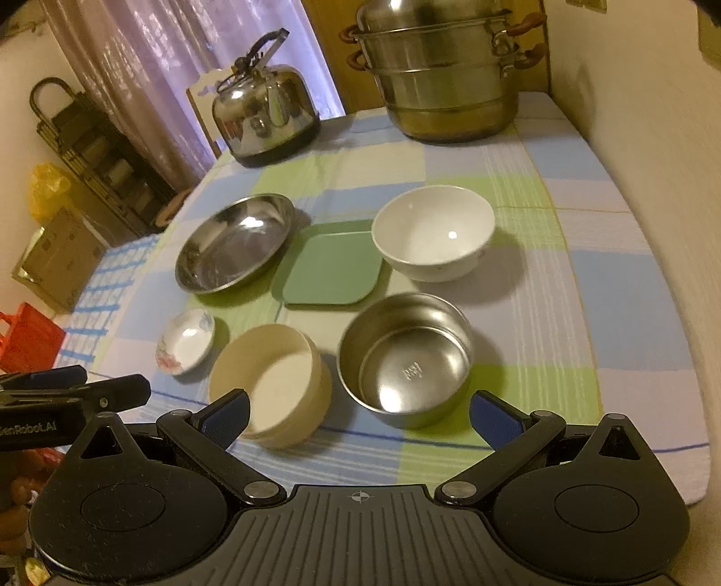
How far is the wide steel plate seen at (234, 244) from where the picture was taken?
51.6 cm.
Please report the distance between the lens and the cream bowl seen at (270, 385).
33.5 cm.
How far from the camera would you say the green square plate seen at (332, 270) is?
41.0 cm.
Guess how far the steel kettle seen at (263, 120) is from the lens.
59.0 cm.
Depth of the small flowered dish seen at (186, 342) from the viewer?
41.7 cm.
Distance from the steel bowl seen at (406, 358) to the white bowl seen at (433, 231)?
14.5 cm.
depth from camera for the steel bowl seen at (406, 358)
31.0 cm.
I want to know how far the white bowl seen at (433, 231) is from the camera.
35.8 cm.
